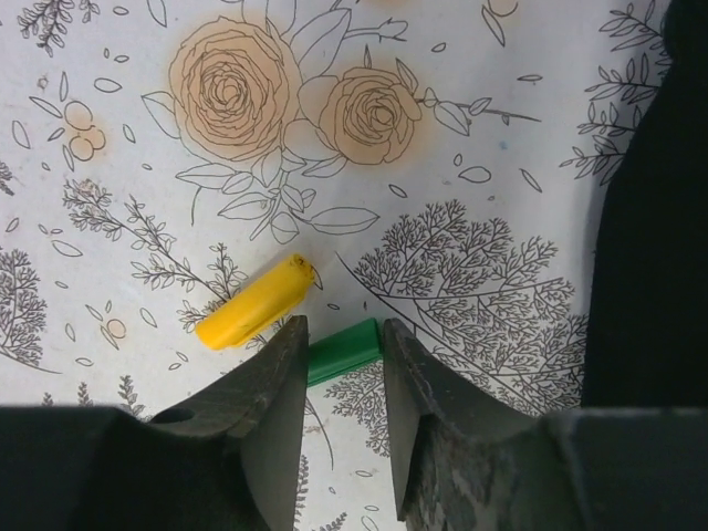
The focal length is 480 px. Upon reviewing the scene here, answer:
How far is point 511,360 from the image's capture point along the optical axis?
0.492ft

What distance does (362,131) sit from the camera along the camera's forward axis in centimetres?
13.6

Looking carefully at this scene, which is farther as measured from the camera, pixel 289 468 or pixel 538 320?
pixel 538 320

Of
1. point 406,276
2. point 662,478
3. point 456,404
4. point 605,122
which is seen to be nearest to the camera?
point 662,478

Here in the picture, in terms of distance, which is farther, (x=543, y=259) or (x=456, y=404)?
(x=543, y=259)

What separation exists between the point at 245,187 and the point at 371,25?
0.191ft

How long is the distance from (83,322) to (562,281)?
16.2cm

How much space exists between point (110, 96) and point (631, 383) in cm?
17.0

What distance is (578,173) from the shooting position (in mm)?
131

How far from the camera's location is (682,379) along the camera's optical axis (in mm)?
122

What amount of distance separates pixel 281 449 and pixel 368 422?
0.083 m

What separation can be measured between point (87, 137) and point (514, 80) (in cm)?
12.8

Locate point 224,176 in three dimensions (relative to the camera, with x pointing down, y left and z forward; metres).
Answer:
(-0.027, 0.040, 0.147)

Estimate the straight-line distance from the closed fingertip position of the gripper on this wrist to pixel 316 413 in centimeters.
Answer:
3.8

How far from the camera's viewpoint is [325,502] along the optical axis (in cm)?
17.8

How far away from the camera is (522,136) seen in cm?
13.1

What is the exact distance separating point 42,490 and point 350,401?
137 mm

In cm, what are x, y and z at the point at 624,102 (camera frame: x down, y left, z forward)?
(-4.2, -7.0, 12.4)

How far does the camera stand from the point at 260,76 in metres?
0.136

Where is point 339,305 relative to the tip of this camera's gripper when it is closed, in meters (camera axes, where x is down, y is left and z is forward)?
(-0.006, 0.002, 0.004)

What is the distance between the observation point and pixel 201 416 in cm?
7.3

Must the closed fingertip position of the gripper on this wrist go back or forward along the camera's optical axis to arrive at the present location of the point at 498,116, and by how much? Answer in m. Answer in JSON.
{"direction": "back", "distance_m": 0.019}

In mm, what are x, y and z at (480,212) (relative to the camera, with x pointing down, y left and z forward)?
(-15, -36, 138)

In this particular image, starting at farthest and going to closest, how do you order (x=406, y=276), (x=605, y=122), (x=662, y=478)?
(x=406, y=276)
(x=605, y=122)
(x=662, y=478)

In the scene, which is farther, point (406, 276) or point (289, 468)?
point (406, 276)

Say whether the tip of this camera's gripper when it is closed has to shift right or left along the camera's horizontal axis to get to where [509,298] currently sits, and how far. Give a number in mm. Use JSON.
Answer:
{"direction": "right", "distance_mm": 49}

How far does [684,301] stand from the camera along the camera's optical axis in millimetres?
117
